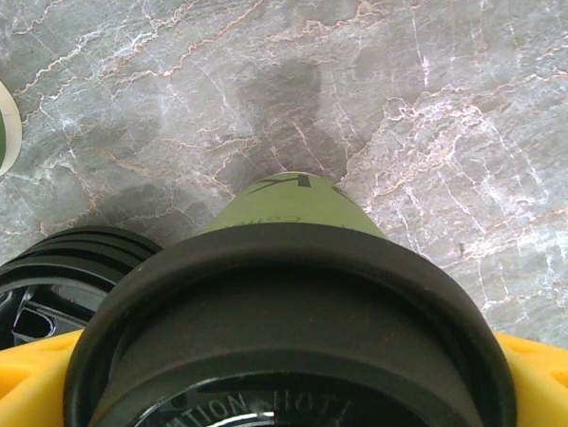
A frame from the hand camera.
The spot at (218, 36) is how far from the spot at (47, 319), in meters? ~0.139 m
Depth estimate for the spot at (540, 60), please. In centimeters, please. ~16.1 cm
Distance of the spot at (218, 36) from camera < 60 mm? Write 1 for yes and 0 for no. 0
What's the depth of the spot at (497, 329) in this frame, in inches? ~8.1 in
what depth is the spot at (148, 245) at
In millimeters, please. ~172 mm
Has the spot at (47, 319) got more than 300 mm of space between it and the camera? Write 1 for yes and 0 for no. 0
